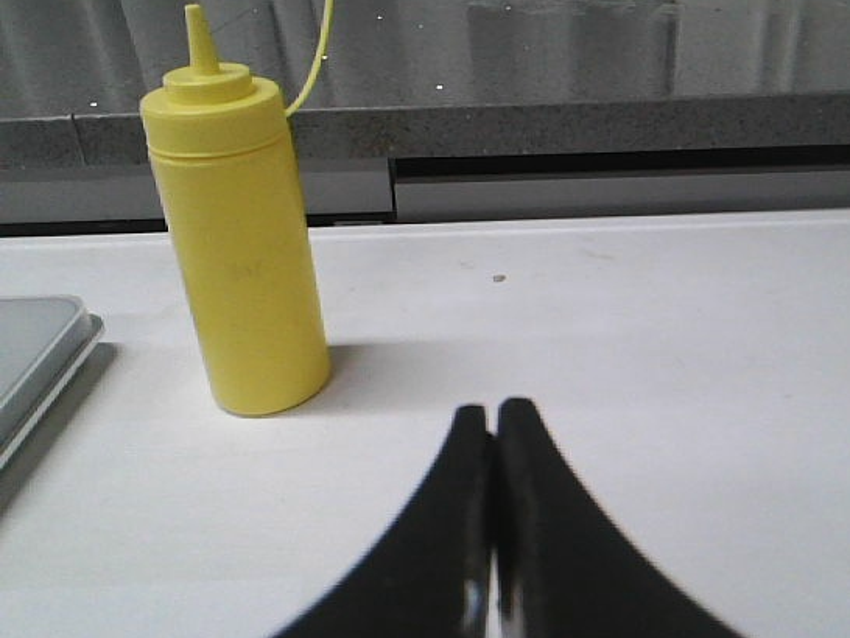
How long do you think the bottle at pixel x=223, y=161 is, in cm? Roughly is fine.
The span of the bottle at pixel x=223, y=161 along its longest direction is 20 cm.

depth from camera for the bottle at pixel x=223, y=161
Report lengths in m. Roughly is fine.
Looking through the camera, the bottle at pixel x=223, y=161 is about 0.33 m away.

